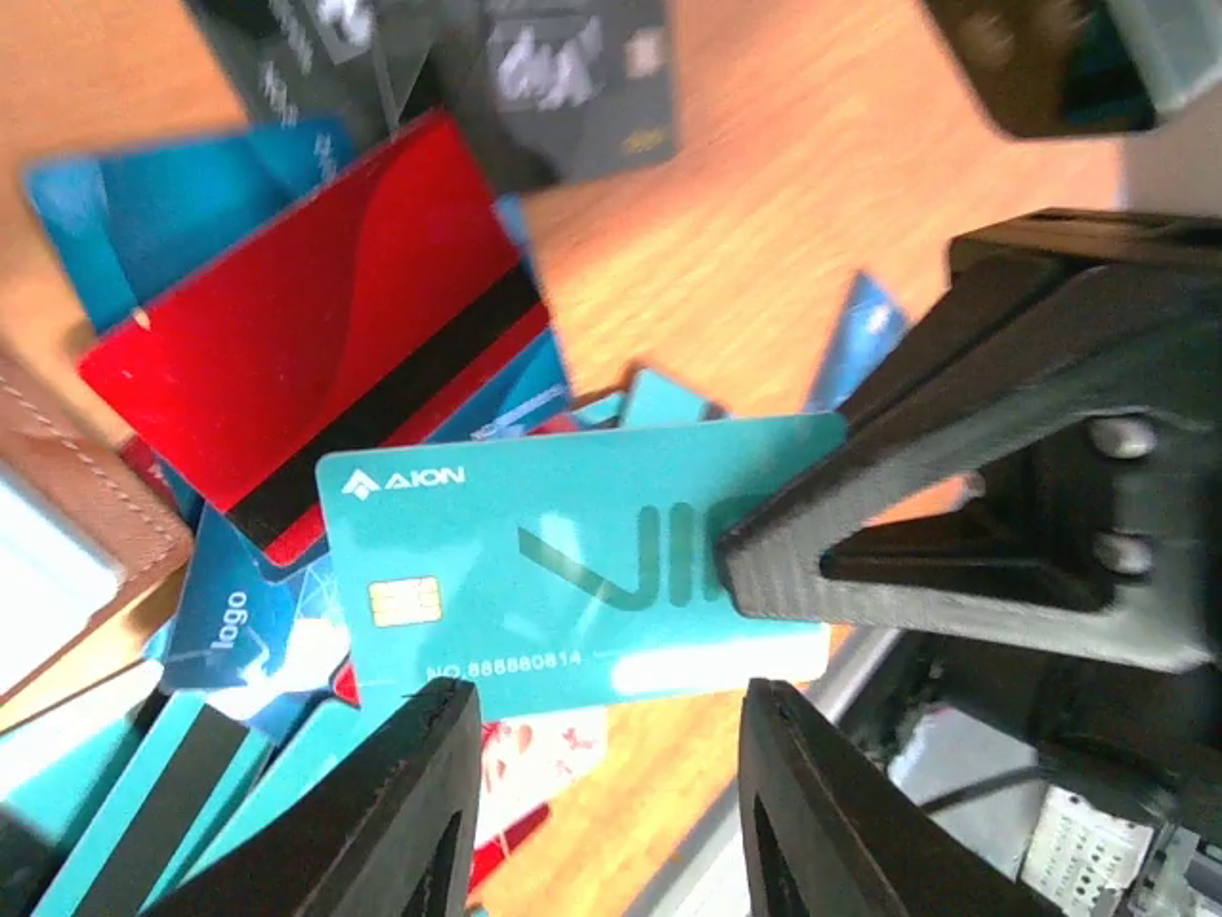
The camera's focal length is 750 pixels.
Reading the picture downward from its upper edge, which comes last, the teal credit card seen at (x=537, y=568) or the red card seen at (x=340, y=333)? the teal credit card
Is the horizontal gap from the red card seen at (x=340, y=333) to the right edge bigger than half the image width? yes
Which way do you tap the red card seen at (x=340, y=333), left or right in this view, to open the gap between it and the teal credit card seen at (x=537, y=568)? left
